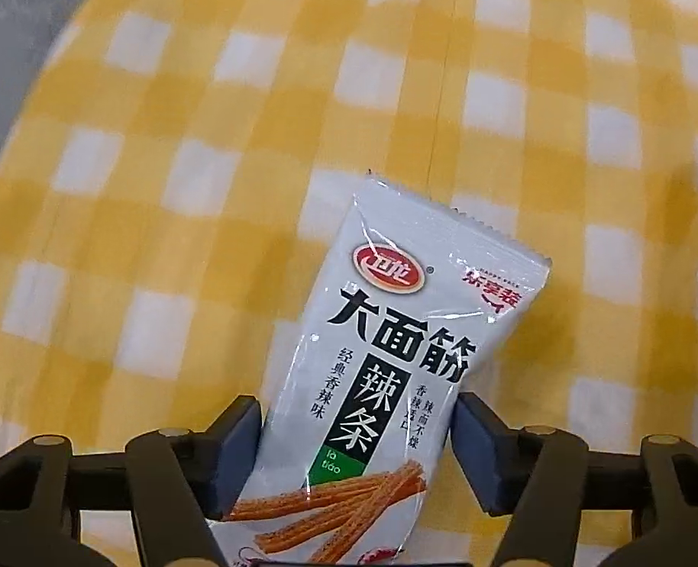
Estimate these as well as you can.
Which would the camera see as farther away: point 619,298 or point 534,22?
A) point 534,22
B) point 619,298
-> A) point 534,22
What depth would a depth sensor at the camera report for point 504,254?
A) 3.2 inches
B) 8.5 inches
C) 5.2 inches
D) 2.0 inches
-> C) 5.2 inches
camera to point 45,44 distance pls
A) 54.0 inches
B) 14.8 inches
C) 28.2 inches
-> C) 28.2 inches
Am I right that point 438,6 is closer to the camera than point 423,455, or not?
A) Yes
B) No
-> B) No
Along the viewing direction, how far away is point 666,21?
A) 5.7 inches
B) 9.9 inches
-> B) 9.9 inches
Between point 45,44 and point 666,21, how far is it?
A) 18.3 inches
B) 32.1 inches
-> B) 32.1 inches
